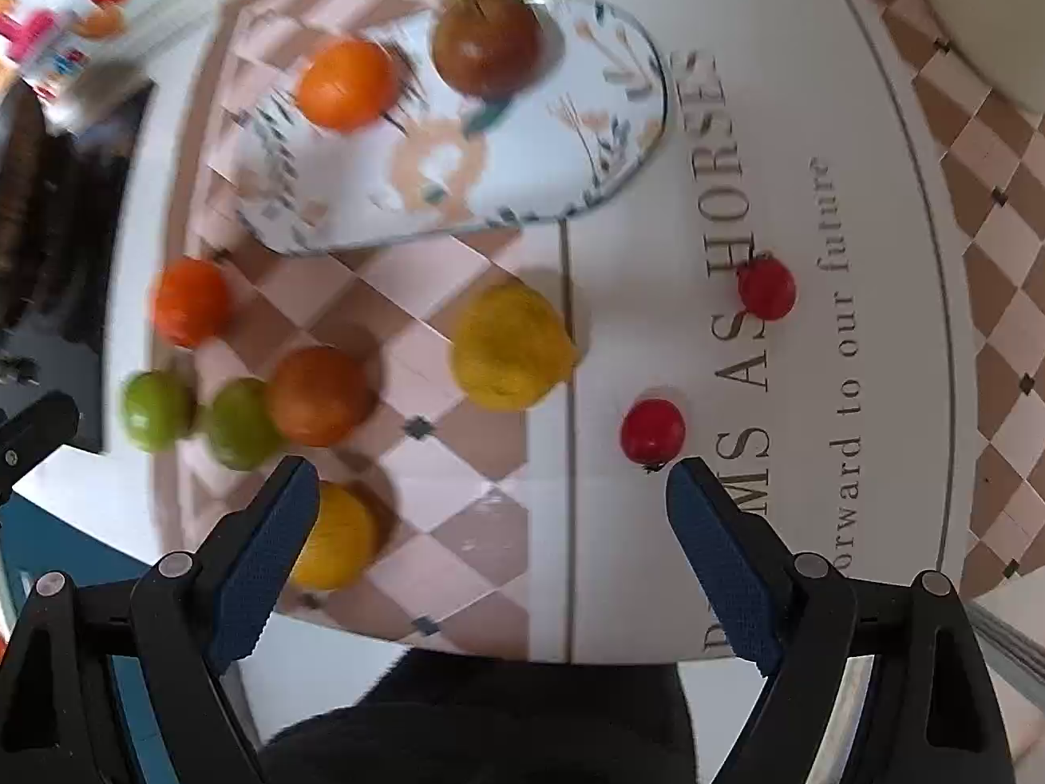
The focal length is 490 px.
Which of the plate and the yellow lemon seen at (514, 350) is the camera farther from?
the plate
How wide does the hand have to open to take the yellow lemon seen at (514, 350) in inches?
approx. 2.1 in
